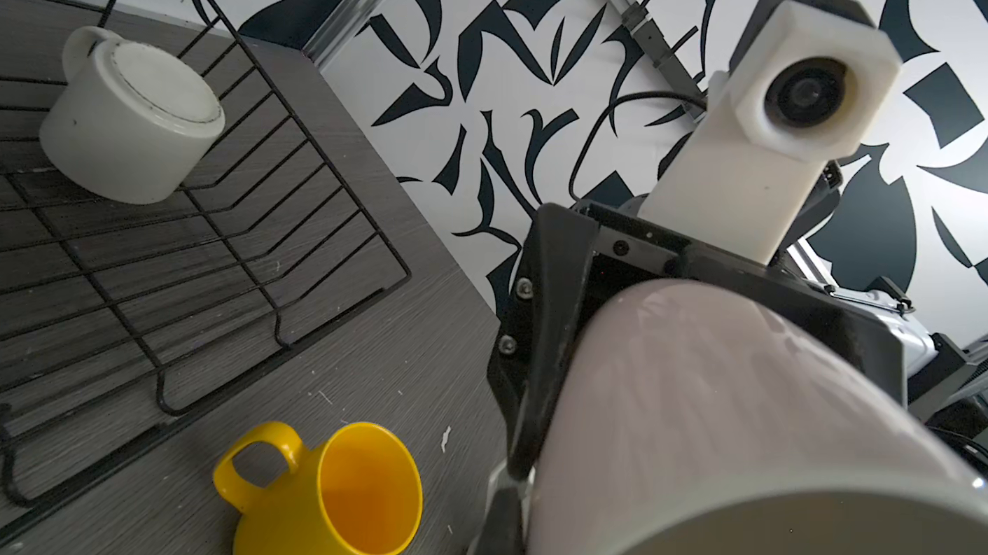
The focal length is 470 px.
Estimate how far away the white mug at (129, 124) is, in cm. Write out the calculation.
Actual size ≈ 10.7 cm
Edges: (105, 196), (157, 48)
Size in the image = √((157 - 105)² + (196 - 48)²) = 157 px
Depth = focal length · actual size / size in the image = 470 · 10.7 / 157 = 32.0 cm
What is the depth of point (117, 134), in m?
0.32
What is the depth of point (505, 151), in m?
0.81
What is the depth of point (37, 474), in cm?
25.3
